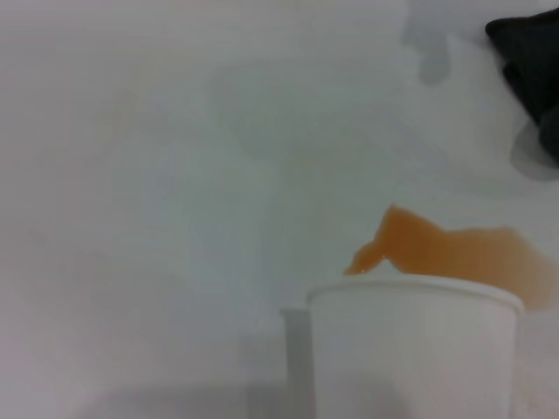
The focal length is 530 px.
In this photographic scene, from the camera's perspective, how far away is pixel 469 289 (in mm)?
230

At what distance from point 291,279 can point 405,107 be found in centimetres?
11.2

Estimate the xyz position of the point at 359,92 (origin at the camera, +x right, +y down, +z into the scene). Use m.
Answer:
(0.046, -0.064, 0.285)

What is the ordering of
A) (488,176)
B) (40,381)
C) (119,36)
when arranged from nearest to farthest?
(40,381) → (488,176) → (119,36)

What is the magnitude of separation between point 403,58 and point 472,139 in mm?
61

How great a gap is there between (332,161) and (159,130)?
9.1cm

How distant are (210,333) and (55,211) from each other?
9.8cm

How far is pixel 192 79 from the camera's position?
0.292 m

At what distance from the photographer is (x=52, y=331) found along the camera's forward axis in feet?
0.761

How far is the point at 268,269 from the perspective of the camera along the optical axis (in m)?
0.241

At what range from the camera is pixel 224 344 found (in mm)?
226

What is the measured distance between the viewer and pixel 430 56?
0.294 metres

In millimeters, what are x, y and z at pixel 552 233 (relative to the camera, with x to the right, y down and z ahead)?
(126, 10, 244)

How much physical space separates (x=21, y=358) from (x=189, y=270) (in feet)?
0.258

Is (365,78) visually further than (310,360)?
Yes

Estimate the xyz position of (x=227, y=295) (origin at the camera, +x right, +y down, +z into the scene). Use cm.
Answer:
(-2.1, 3.7, 23.6)

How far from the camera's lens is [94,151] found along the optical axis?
0.273 metres

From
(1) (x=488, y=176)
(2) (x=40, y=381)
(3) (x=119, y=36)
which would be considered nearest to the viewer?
(2) (x=40, y=381)

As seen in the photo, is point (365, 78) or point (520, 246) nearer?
point (520, 246)

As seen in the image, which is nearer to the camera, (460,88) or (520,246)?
(520,246)

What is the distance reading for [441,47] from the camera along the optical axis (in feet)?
0.974

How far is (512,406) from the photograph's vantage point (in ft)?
0.694

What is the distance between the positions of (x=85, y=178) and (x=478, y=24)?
0.231 meters
